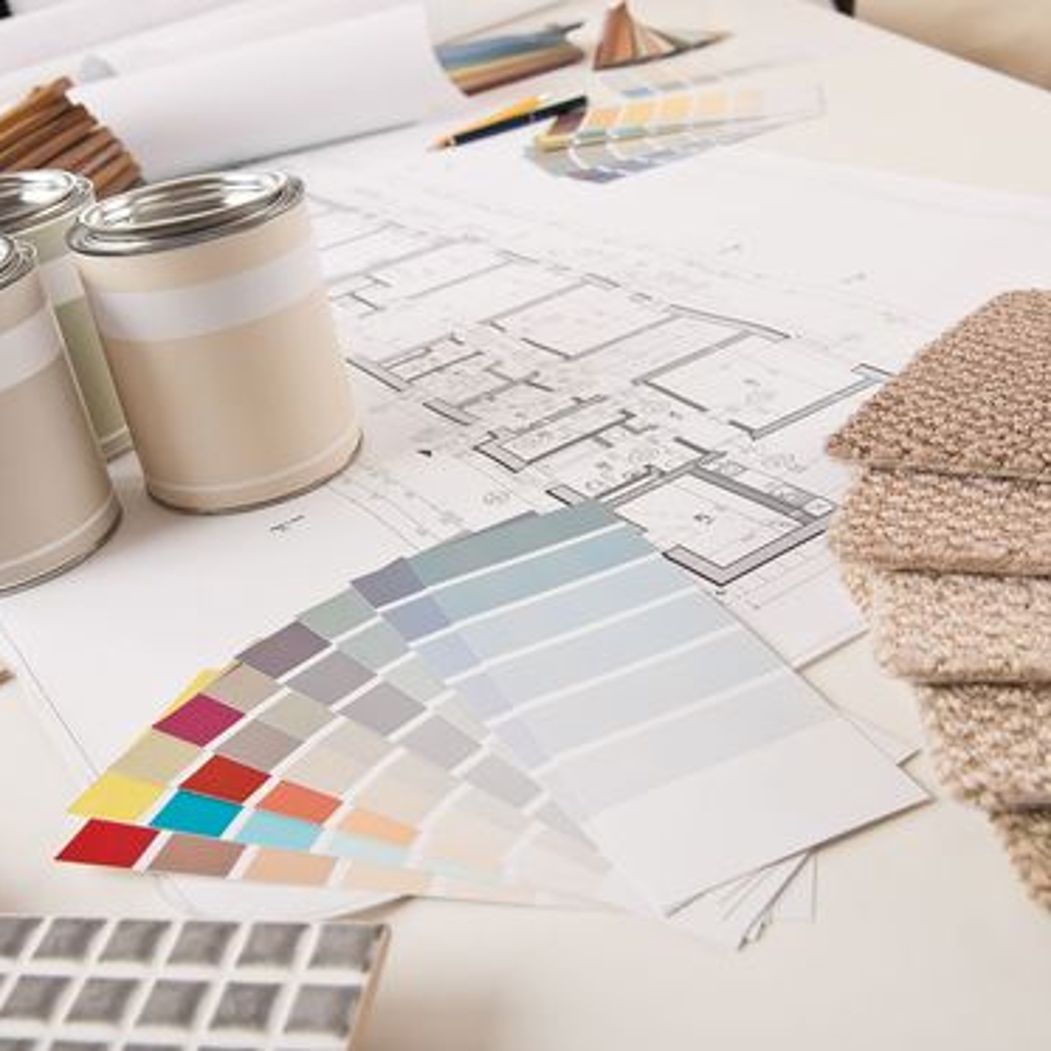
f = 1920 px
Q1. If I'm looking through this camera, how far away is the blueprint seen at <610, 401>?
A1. 75.7 centimeters.

